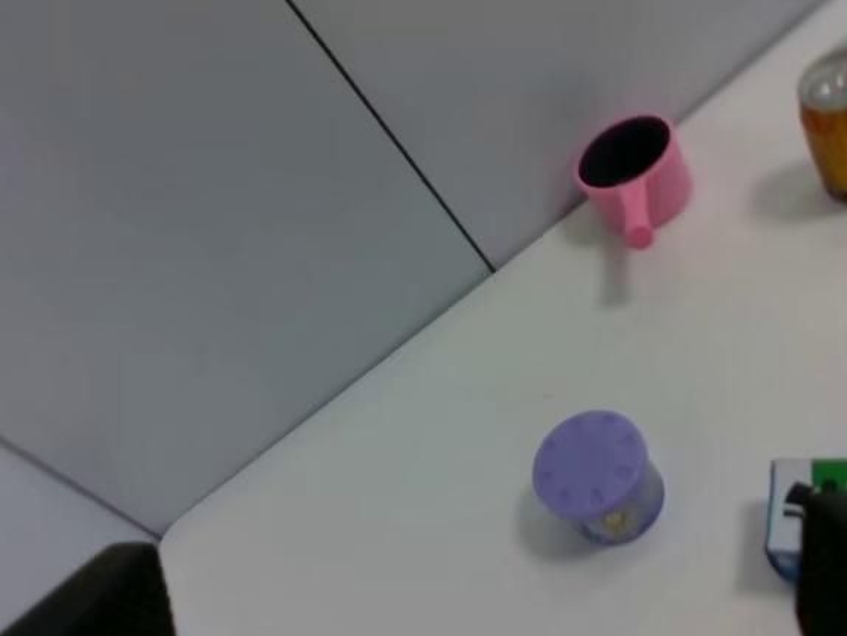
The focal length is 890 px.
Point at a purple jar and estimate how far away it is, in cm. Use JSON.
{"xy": [598, 478], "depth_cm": 49.7}
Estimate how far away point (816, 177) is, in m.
0.632
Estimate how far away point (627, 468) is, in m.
0.491
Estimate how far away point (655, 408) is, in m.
0.576
